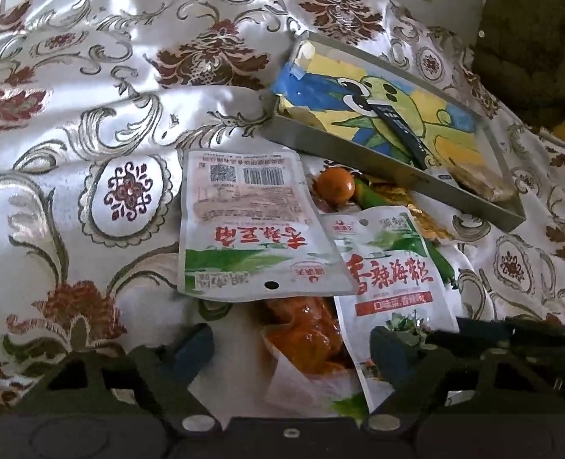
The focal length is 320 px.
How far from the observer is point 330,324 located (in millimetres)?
165

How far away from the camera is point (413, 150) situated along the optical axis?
36.7 centimetres

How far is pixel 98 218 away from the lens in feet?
0.525

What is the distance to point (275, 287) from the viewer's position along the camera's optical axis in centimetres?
16.2

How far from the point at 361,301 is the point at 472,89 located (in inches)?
25.20

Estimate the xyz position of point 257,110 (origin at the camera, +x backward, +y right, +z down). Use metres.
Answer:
(-0.333, -0.028, -0.132)

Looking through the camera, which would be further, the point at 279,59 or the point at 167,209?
the point at 279,59

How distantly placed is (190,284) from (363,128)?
1.001 feet

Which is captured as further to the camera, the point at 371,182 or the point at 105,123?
the point at 371,182

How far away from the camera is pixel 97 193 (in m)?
0.161

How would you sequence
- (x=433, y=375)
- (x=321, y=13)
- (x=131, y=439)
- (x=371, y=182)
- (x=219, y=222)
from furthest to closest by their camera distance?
(x=321, y=13) > (x=371, y=182) > (x=219, y=222) > (x=433, y=375) > (x=131, y=439)

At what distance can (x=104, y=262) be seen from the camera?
145mm

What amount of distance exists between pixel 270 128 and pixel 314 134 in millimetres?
44

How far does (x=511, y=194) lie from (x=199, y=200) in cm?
39.3

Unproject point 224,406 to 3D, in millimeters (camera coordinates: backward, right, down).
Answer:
(-125, -27, 79)

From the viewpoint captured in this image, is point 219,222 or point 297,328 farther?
point 219,222

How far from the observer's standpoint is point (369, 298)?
7.71 inches

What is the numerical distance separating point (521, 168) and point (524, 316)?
0.398m

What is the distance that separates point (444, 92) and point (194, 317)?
1.748 feet

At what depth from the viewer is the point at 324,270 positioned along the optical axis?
0.179 metres

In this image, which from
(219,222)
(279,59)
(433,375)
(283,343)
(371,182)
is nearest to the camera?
(433,375)

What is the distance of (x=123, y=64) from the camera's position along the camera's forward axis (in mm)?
280

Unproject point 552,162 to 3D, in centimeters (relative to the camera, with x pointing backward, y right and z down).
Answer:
(-44.1, 52.4, -14.5)
